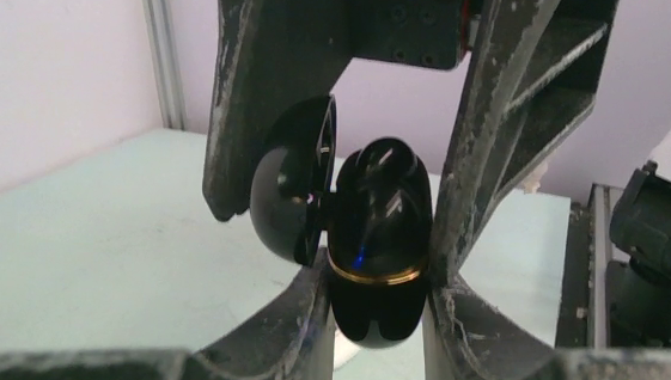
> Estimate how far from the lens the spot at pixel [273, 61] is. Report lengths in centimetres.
12.9 cm.
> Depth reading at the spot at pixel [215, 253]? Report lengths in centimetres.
57.7 cm.
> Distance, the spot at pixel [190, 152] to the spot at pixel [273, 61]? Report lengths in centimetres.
74.2 cm.
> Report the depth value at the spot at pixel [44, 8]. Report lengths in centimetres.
73.6 cm.
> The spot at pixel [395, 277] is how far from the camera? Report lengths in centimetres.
10.3 cm.
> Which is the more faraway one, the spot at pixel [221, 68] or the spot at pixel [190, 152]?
The spot at pixel [190, 152].
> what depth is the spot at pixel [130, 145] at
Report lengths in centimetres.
86.9 cm.
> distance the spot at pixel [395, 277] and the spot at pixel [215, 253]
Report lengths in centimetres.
49.7 cm.
